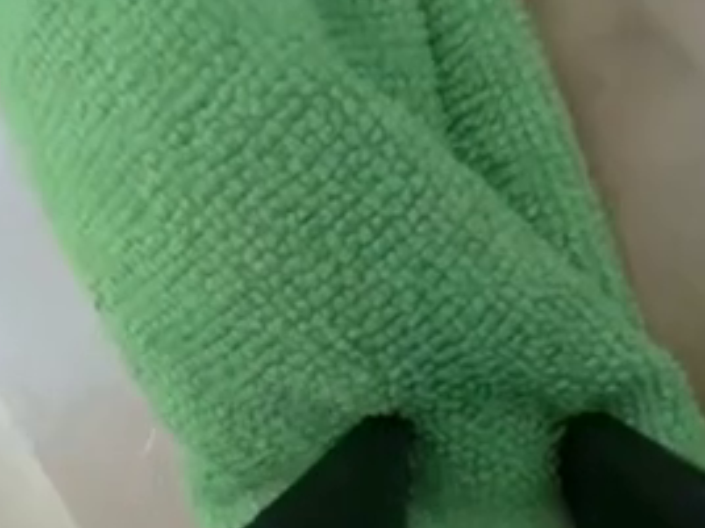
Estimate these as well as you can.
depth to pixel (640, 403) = 10.1 cm
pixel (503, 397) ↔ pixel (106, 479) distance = 9.2 cm
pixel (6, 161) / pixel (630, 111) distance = 11.6 cm
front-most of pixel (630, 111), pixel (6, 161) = Pixel (630, 111)
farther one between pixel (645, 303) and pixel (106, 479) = Pixel (106, 479)
